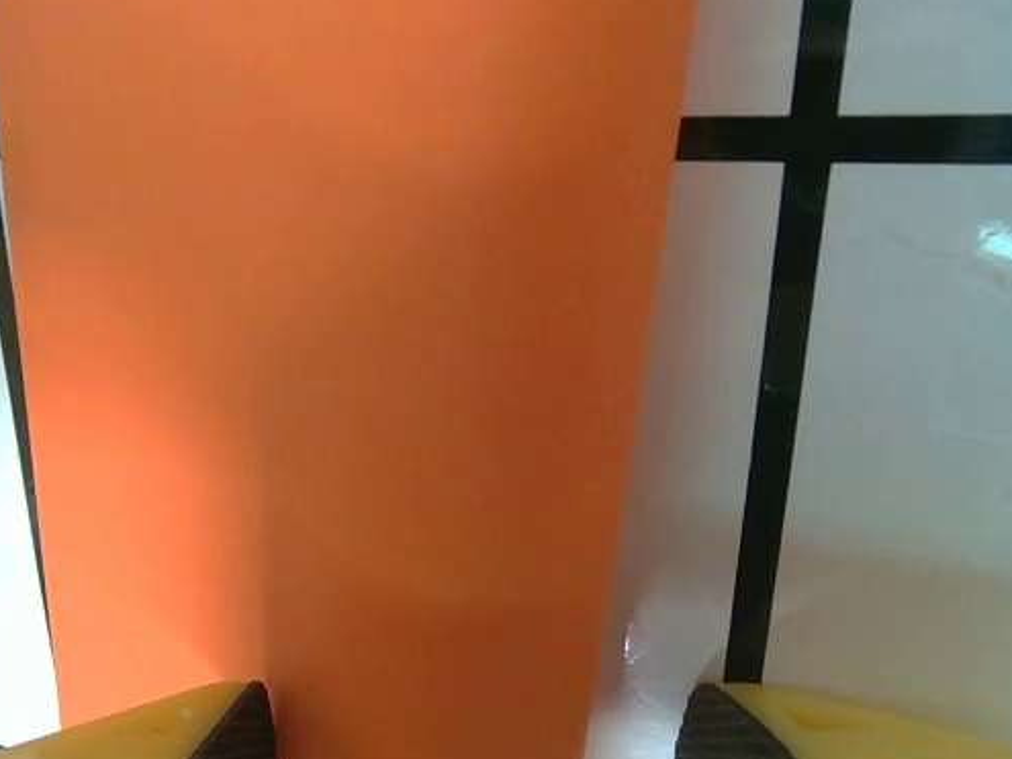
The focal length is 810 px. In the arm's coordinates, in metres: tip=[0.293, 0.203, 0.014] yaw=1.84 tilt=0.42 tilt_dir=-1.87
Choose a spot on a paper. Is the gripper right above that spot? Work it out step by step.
Paper: pixel (348, 332)
Where the gripper would land: (490, 715)
Error right in the picture ≈ -0.015 m
Error up in the picture ≈ 0.045 m
Picture right, in the arm's axes = (cos(yaw), sin(yaw)) = (cos(1.84), sin(1.84)) = (-0.266, 0.964)
Picture up, in the arm's axes = (-sin(yaw), cos(yaw)) = (-0.964, -0.266)
Move = error right · picture right + error up · picture up = -0.015 · (-0.266, 0.964) + 0.045 · (-0.964, -0.266) = (-0.039, -0.026) m
Target = tip + move = (0.293, 0.203) + (-0.039, -0.026) = (0.254, 0.177) m
Distance to move = √((-0.039)² + (-0.026)²) = 0.047 m
Lined up (within 0.02 m)? 0.047 ≥ 0.02, so no
